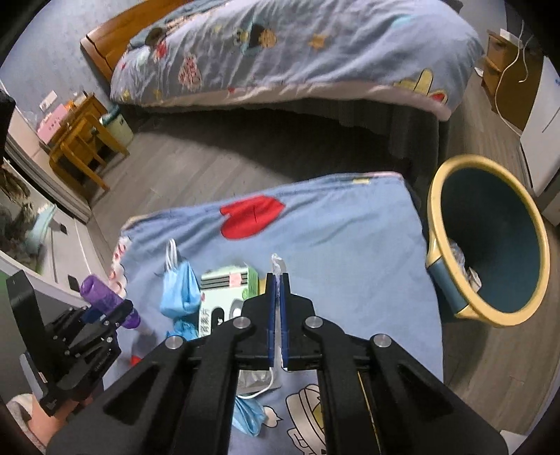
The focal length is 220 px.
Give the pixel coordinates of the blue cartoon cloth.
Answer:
(350, 245)

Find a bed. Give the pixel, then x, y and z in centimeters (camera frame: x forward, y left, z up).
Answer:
[298,52], at (34.5, -4.5, 37.9)

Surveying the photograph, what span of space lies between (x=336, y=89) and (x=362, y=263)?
0.30m

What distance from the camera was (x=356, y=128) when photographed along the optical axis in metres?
0.65

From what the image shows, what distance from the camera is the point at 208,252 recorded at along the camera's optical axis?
0.949 ft

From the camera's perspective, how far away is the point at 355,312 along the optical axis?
210mm

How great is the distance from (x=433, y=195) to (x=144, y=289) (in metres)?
0.43

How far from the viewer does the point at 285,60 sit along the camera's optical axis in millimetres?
377

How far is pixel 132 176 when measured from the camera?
90.8 cm

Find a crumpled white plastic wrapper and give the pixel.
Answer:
(277,262)

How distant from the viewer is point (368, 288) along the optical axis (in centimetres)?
21.7

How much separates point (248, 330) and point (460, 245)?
0.50m

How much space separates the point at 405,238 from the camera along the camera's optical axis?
0.23 meters

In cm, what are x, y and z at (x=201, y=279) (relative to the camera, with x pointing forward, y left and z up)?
(25.9, 9.7, -6.4)

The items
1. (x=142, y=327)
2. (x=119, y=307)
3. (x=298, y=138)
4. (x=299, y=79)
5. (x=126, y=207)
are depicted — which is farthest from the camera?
(x=126, y=207)

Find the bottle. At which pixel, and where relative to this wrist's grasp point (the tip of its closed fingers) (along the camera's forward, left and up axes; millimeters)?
(105,295), offset (44, 191, -37)

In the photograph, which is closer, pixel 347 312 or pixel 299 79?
pixel 347 312

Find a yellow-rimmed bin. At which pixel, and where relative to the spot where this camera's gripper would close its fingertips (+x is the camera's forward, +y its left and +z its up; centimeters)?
(433, 217), offset (7.3, -18.1, 5.0)

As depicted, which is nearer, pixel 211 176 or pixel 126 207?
pixel 211 176

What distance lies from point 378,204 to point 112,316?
0.35 metres

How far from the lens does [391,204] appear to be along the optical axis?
0.823 ft

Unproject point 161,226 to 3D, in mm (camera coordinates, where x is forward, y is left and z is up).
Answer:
(320, 191, 5)
